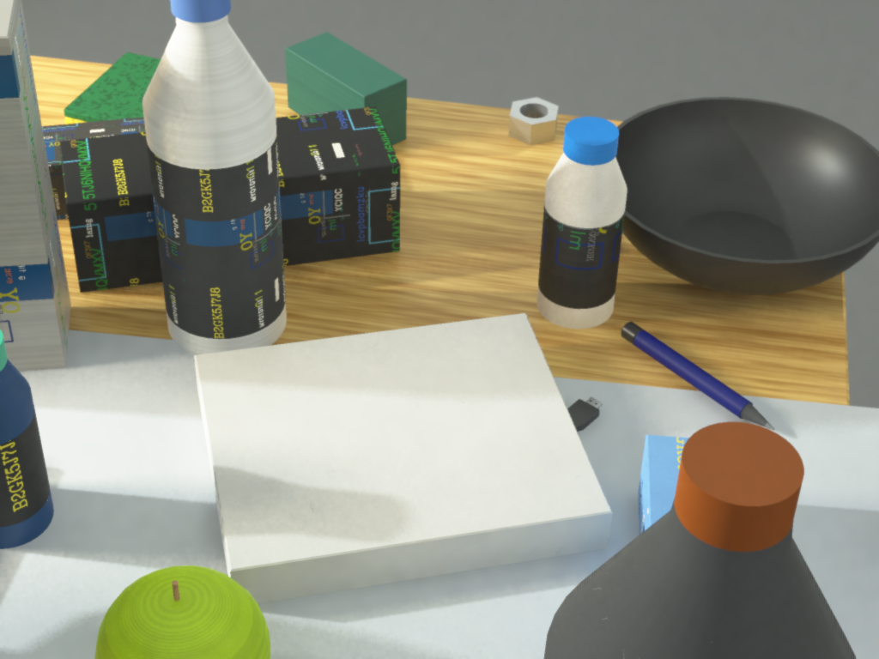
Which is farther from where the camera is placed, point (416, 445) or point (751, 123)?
point (751, 123)

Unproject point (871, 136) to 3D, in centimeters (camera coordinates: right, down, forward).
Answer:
(75.0, -33.6, 269.4)

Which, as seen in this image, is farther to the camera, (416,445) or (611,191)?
(611,191)

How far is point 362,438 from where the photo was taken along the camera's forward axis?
0.80 meters

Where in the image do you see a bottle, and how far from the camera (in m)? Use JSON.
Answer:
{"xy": [215, 186], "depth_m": 0.815}

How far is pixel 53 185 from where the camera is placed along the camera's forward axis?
0.98 m

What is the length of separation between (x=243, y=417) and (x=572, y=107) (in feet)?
6.61

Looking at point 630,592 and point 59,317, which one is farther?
point 59,317

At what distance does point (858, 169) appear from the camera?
3.223ft

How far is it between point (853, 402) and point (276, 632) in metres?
1.56

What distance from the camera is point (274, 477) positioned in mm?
777

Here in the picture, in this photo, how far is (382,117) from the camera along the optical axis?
1048 mm

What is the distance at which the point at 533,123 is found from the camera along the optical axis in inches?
41.86

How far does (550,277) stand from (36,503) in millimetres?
319

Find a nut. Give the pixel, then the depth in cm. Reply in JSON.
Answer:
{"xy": [533, 121], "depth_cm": 106.6}

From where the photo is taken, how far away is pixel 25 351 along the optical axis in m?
0.87

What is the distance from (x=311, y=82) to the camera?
106.9cm

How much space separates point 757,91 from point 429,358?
2086 mm

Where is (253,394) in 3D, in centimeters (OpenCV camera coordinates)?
(-9.9, 3.4, 82.5)
